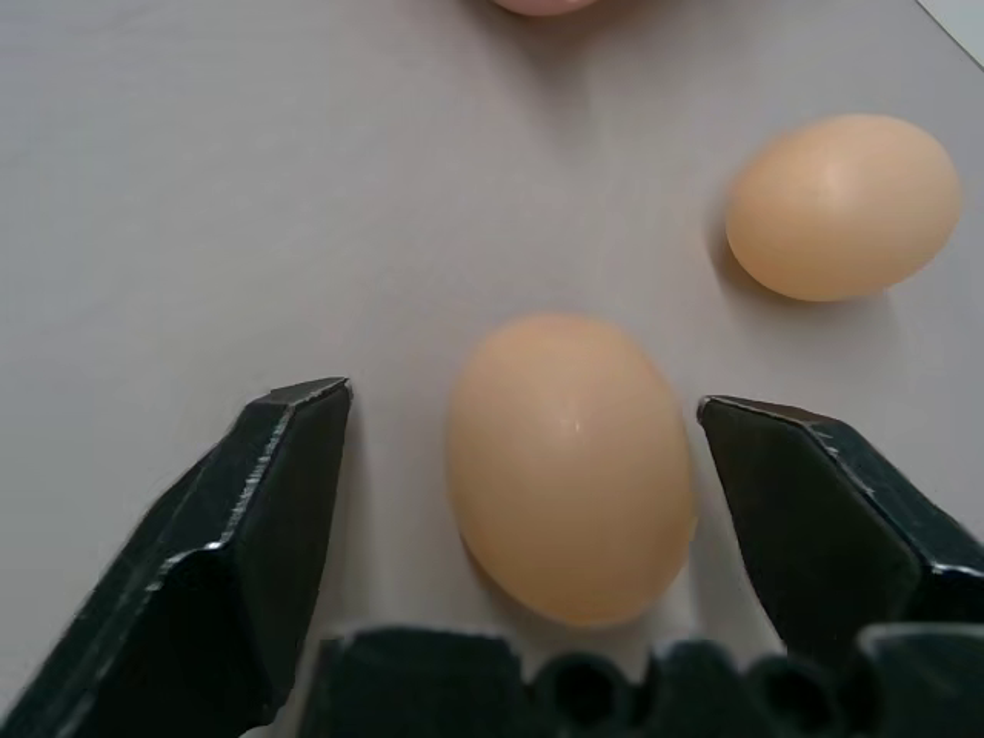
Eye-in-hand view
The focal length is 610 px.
Does the egg at column 569, row 454 stretch wider than 3 in?
no
